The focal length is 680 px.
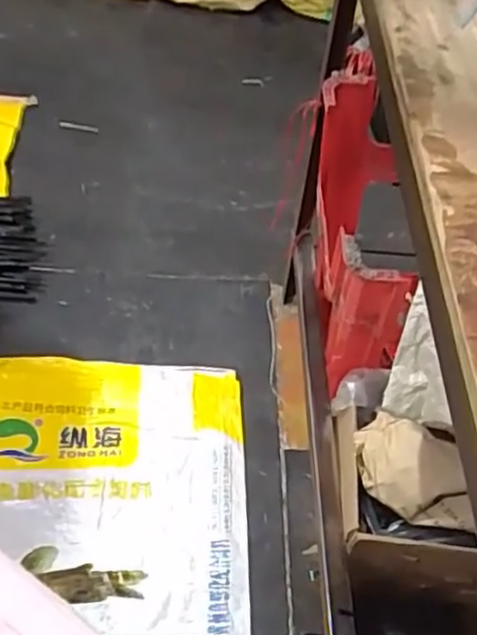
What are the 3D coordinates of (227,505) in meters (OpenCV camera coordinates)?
(-0.019, 0.329, 1.151)

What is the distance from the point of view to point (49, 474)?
1.18 metres

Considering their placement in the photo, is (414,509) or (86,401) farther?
(86,401)

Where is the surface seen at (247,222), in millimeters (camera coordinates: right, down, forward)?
(27, -214, 1680)

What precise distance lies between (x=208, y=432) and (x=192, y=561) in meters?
0.25

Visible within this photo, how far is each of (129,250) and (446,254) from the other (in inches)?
42.07

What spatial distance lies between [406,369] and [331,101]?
0.47 metres

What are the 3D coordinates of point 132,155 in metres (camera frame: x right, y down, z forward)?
(-0.248, -0.377, 1.774)

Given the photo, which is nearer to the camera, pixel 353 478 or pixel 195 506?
pixel 353 478

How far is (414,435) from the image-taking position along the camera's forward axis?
3.100 ft

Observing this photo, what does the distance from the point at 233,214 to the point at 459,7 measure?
91.3cm

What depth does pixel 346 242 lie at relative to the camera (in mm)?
888

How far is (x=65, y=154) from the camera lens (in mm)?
1746

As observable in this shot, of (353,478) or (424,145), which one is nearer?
(424,145)

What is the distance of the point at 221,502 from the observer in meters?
1.16

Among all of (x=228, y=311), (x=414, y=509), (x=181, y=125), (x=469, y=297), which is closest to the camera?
(x=469, y=297)

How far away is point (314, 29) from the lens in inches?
86.55

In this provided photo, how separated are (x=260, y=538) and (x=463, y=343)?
740 millimetres

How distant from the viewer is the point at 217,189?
171.3 cm

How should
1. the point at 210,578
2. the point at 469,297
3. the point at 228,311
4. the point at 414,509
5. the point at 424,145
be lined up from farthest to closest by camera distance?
1. the point at 228,311
2. the point at 210,578
3. the point at 414,509
4. the point at 424,145
5. the point at 469,297

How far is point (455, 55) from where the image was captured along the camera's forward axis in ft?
2.45

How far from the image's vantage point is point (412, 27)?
0.77 meters

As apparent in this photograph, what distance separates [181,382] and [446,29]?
0.76 metres
